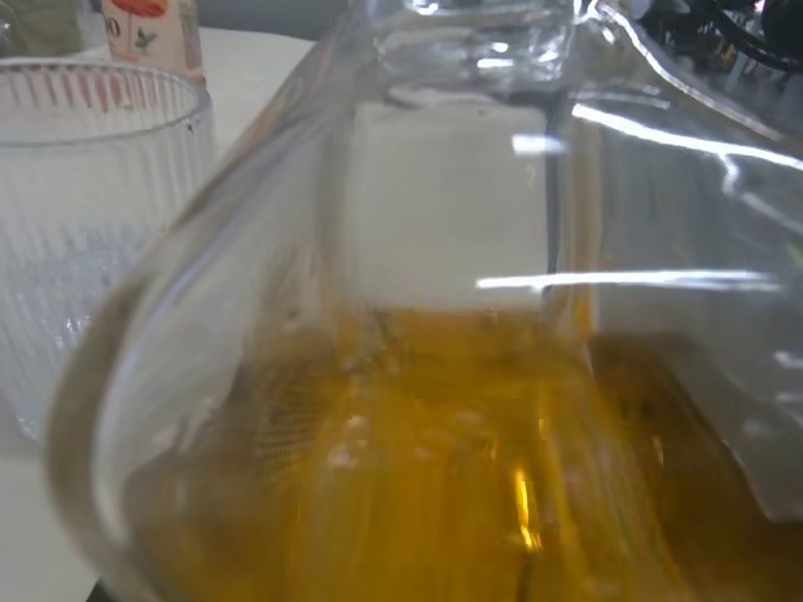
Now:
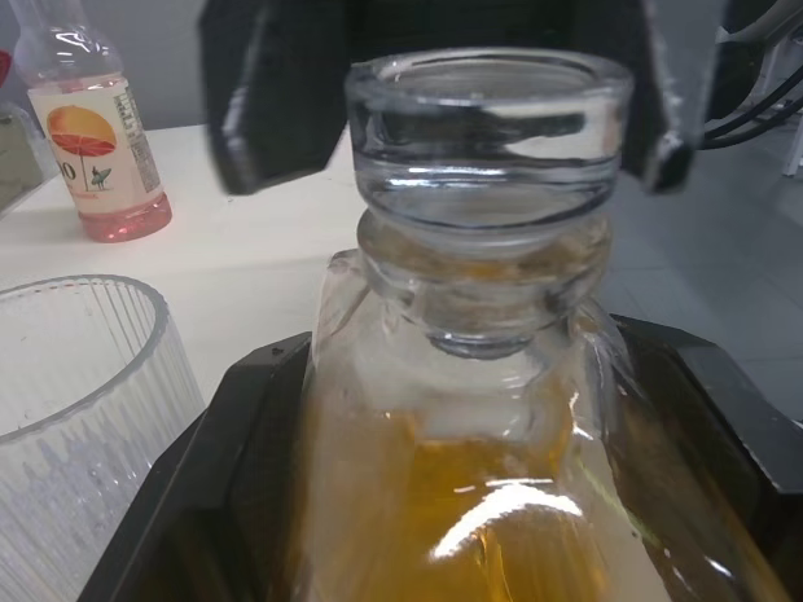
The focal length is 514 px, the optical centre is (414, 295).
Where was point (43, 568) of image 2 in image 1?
[41, 312]
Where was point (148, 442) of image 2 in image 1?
[167, 205]
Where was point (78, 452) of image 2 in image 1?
[98, 188]
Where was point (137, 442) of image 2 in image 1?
[158, 200]
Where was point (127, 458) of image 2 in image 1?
[144, 214]
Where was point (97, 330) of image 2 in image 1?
[129, 121]
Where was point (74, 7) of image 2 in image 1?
out of view
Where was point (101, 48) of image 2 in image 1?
out of view
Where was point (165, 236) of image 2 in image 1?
hidden
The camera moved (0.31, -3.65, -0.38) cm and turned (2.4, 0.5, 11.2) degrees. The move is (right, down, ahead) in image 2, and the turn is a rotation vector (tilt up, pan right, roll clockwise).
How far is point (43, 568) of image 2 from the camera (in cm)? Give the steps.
Same point in image 1: (41, 312)
Lens distortion: small
Corrected for the turn = (41, 312) rotated by (-2.4, -0.5, -11.2) degrees = (45, 407)
Shift in y = 407 - 568 = -161 px
Pixels from centre = 407 - 295 = 112 px
Depth = (focal length * move down - pixels from centre * move ahead) / shift = (514 * (-3.65) - 112 * (-0.38)) / (-161) = (-1876.1 - (-42.56)) / (-161) = -1833.54 / (-161) = 11.4 cm
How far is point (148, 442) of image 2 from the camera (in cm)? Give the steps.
Same point in image 1: (167, 205)
Lens distortion: small
Corrected for the turn = (167, 205) rotated by (-2.4, -0.5, -11.2) degrees = (152, 277)
Shift in y = 277 - 442 = -165 px
Pixels from centre = 277 - 295 = -18 px
Depth = (focal length * move down - pixels from centre * move ahead) / shift = (514 * (-3.65) - (-18) * (-0.38)) / (-165) = (-1876.1 - 6.84) / (-165) = -1882.94 / (-165) = 11.4 cm
